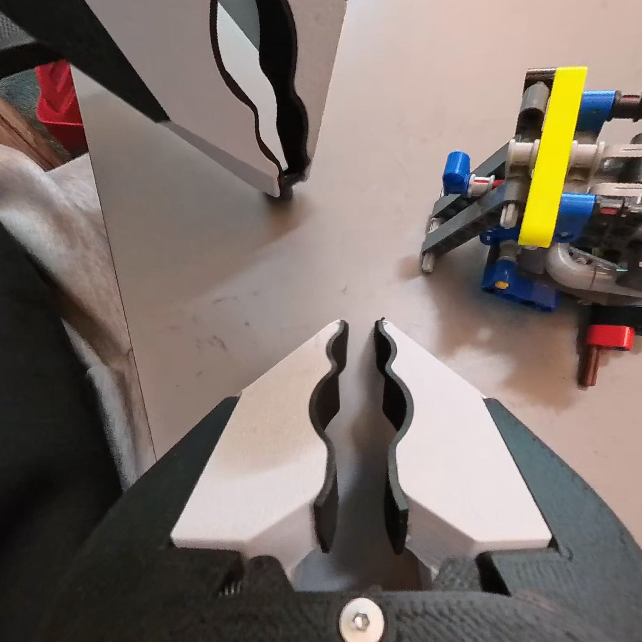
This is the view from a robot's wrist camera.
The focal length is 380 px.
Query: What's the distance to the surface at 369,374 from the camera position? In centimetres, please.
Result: Close to 14.8cm.
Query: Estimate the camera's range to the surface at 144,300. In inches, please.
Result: About 6.7in from the camera.
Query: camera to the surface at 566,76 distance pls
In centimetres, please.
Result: The camera is 10.8cm from the surface at 566,76.
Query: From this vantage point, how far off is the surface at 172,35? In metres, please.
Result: 0.099m from the camera.
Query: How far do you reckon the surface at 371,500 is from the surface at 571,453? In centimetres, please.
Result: Approximately 7.7cm.
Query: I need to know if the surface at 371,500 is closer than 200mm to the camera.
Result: Yes
